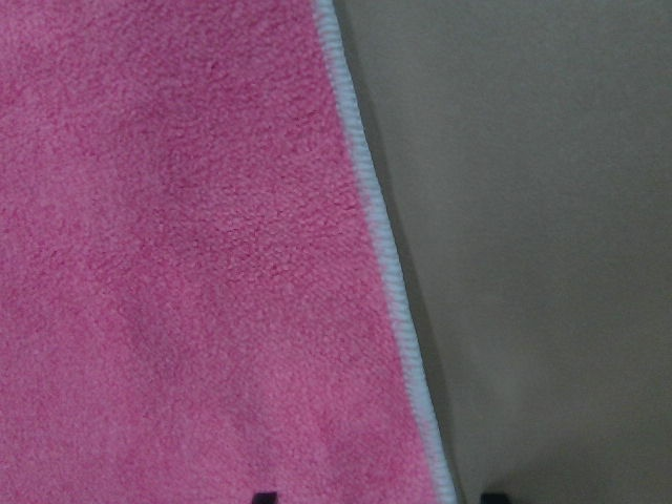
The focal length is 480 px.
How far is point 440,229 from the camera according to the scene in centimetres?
14.3

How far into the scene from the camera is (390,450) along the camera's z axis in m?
0.152

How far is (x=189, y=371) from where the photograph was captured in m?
0.171

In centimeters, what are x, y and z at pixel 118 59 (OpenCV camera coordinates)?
(-7.5, -6.6, 16.7)

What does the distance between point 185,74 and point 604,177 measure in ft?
0.429

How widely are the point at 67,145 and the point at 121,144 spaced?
2.4 cm

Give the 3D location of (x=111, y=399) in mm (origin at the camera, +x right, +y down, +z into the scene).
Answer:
(-85, 57, 183)

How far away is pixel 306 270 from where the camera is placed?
0.507 ft

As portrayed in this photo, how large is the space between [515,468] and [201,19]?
0.170 meters

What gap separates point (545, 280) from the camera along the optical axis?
13.6 centimetres

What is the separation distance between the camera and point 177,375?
6.82 inches

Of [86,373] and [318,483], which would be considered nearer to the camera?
[318,483]

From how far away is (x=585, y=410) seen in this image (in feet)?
0.447

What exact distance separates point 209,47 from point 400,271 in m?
0.094

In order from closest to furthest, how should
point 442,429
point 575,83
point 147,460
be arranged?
point 575,83, point 442,429, point 147,460

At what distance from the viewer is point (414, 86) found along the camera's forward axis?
0.141m

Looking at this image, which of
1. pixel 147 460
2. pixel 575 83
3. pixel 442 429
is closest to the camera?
pixel 575 83

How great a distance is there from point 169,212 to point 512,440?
0.433 feet

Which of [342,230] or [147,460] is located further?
[147,460]

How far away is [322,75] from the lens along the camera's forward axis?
14.6 cm

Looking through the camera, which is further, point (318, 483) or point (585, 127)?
point (318, 483)

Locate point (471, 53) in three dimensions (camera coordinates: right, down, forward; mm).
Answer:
(38, -55, 135)

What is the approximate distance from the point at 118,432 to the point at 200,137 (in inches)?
4.55
